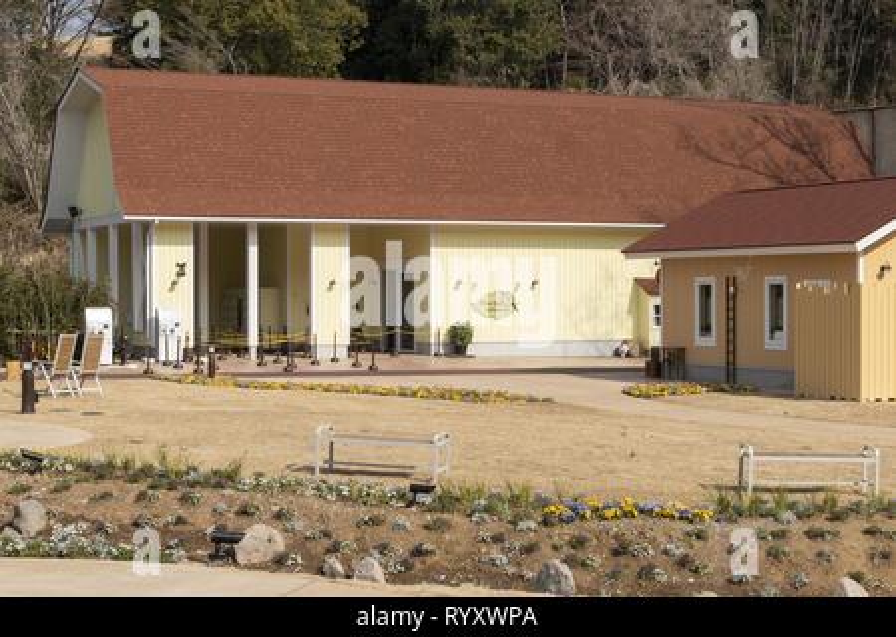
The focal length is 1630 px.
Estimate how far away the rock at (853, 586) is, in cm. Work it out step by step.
Endpoints: (839, 592), (868, 592)
True size ≈ 23.6 cm
Size in pixels = 868 − 839 = 29 px
Distance = focal length × true size / size in pixels = 1630 × 23.6 / 29 = 1326.5 cm
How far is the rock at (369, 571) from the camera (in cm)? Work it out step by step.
Endpoints: (353, 574), (385, 574)
True size ≈ 26.8 cm
Size in pixels = 385 − 353 = 32 px
Distance = focal length × true size / size in pixels = 1630 × 26.8 / 32 = 1365.1 cm
